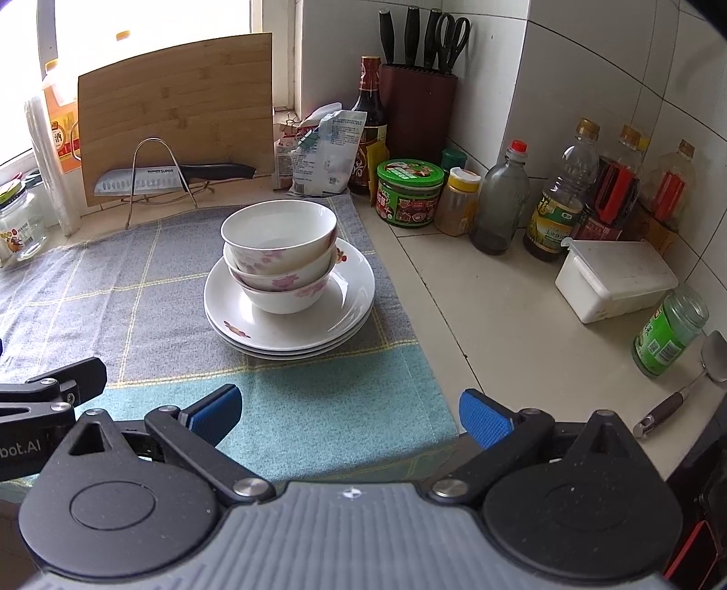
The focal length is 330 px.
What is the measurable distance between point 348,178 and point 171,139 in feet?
1.004

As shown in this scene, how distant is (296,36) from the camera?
0.469 metres

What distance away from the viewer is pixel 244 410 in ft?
0.969

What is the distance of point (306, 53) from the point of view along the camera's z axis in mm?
462

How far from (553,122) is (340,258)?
38.7cm

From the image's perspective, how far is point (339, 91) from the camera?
1.729ft

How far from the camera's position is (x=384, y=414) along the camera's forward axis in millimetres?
302

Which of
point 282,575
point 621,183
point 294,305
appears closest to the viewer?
point 282,575

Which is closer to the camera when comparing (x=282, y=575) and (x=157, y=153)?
(x=282, y=575)

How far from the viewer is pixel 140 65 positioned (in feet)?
1.185

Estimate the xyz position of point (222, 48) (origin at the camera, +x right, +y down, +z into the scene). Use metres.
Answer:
(-0.206, -0.422, 0.392)

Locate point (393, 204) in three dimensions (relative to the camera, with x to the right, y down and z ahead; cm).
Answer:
(6.2, -16.1, 48.8)

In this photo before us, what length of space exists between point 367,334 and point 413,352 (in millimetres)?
53

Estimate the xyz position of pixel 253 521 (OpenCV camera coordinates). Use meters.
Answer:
(-0.016, 0.033, 0.045)

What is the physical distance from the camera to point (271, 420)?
0.954ft

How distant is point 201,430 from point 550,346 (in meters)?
0.397

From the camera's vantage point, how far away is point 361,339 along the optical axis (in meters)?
0.359

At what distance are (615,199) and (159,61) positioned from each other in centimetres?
75.2

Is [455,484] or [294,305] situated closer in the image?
[455,484]

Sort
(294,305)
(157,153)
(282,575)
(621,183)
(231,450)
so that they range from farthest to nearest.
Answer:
1. (157,153)
2. (621,183)
3. (294,305)
4. (231,450)
5. (282,575)

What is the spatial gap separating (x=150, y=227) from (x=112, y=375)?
0.290 m

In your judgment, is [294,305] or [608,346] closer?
[294,305]

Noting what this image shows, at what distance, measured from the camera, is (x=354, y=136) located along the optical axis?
19.08 inches
